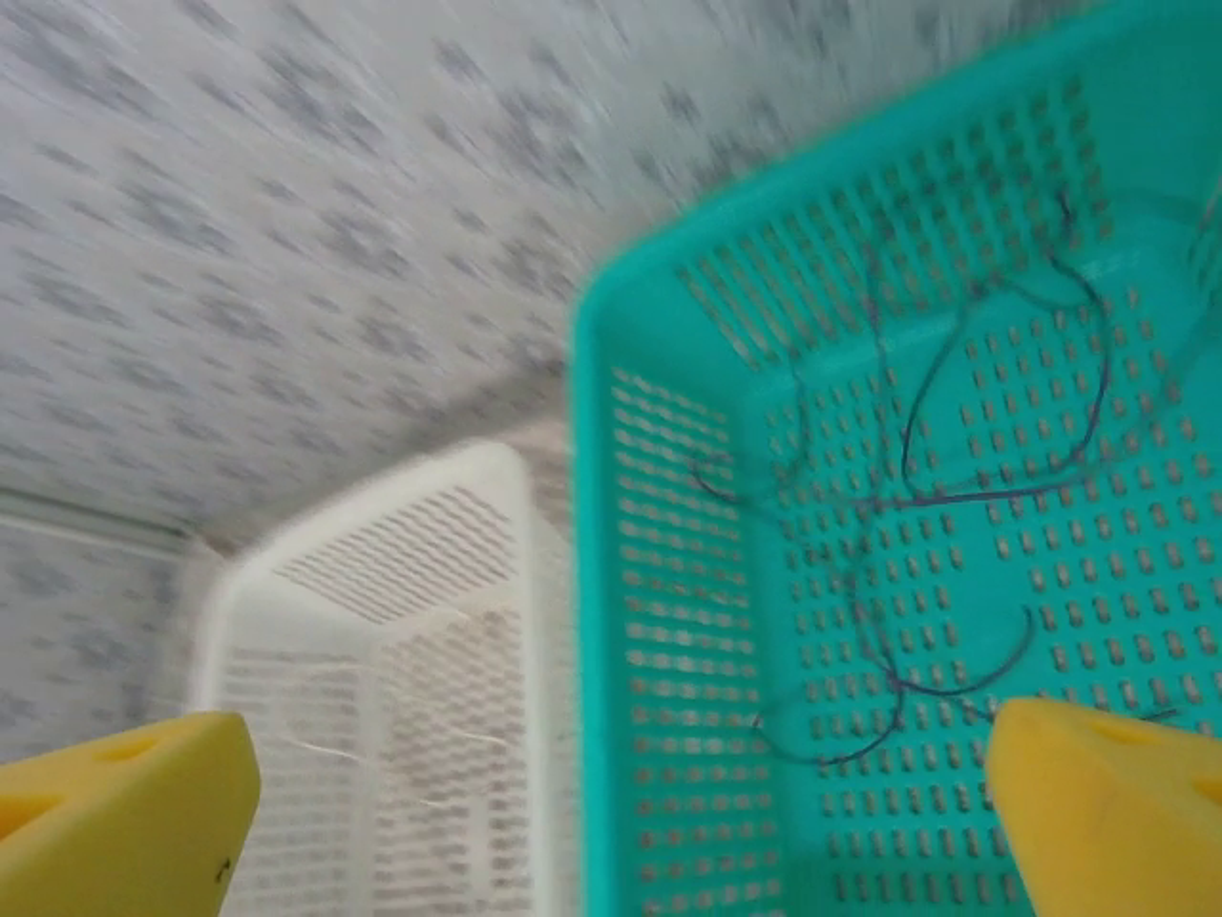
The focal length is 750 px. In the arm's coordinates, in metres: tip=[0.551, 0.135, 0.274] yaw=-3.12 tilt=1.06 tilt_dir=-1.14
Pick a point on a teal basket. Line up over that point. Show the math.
Teal basket: at (671, 631)
Going straight down, the gripper lands at: (1017, 802)
Offset right in the image ≈ -0.102 m
Offset up in the image ≈ 0.067 m
Image right, in the arm's axes = (cos(yaw), sin(yaw)) = (cos(-3.12), sin(-3.12)) = (-1.000, -0.022)
Image up, in the arm's axes = (-sin(yaw), cos(yaw)) = (0.022, -1.000)
Move = offset right × image right + offset up × image up = -0.102 × (-1.000, -0.022) + 0.067 × (0.022, -1.000) = (0.103, -0.065) m
Target = tip + move = (0.551, 0.135) + (0.103, -0.065) = (0.654, 0.070) m
Length of the move = √(0.103² + (-0.065)²) = 0.122 m
Lined up to begin with (within 0.02 m)? 0.122 ≥ 0.02, so no
